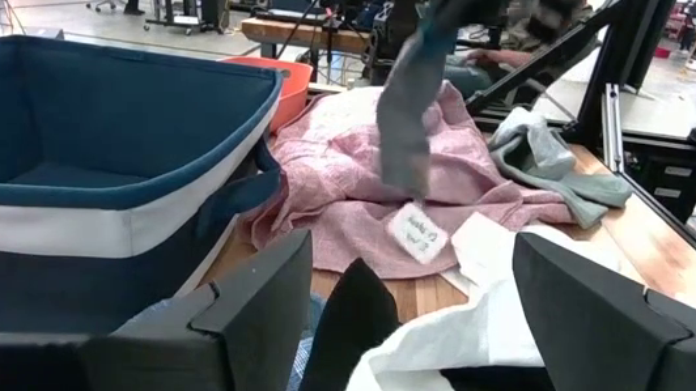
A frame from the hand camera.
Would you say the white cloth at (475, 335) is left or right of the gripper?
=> To line up with the white cloth at (475, 335), the gripper must shift right.
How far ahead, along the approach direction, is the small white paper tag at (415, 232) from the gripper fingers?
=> Ignoring sideways offset, the small white paper tag at (415, 232) is ahead of the fingertips along the approach axis by 11.1 in.
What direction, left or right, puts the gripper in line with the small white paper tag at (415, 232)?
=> From the hand's current position, the small white paper tag at (415, 232) is to the right.
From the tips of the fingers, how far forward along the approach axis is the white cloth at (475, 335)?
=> The gripper's remaining advance to be level with the white cloth at (475, 335) is 2.7 in.
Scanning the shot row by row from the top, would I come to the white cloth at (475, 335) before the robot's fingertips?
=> No.
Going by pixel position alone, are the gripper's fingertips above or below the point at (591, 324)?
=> In the shot, the gripper's fingertips are above the point at (591, 324).
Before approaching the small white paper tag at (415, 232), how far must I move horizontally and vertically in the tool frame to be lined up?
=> The alignment correction needed for the small white paper tag at (415, 232) in the tool frame is 1.1 in to the right and 5.1 in down.
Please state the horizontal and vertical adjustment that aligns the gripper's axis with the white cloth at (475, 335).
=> To center the white cloth at (475, 335) on the tool axis, the gripper moves 1.5 in to the right and 3.2 in down.
